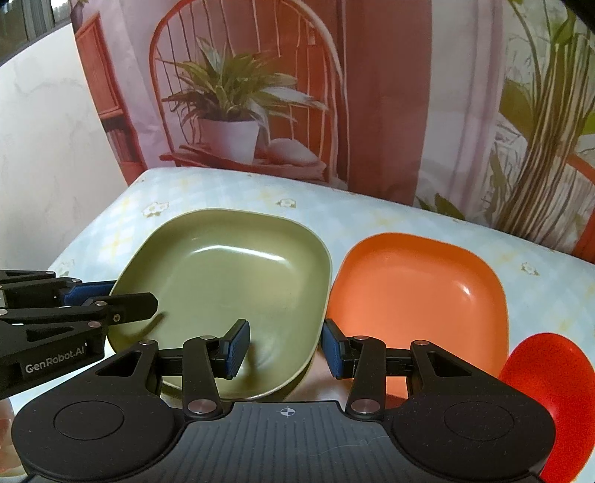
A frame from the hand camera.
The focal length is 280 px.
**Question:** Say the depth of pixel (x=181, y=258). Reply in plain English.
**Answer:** In camera coordinates, pixel (x=181, y=258) has a depth of 20.2 centimetres.

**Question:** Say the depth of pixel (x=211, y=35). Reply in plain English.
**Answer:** In camera coordinates, pixel (x=211, y=35) has a depth of 32.2 centimetres.

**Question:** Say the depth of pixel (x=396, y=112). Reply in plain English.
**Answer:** In camera coordinates, pixel (x=396, y=112) has a depth of 30.4 centimetres.

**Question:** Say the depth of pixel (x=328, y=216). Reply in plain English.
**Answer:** In camera coordinates, pixel (x=328, y=216) has a depth of 31.6 centimetres.

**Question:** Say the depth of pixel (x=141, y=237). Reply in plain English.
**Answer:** In camera coordinates, pixel (x=141, y=237) has a depth of 32.9 centimetres.

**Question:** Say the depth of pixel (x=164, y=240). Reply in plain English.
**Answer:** In camera coordinates, pixel (x=164, y=240) has a depth of 19.3 centimetres.

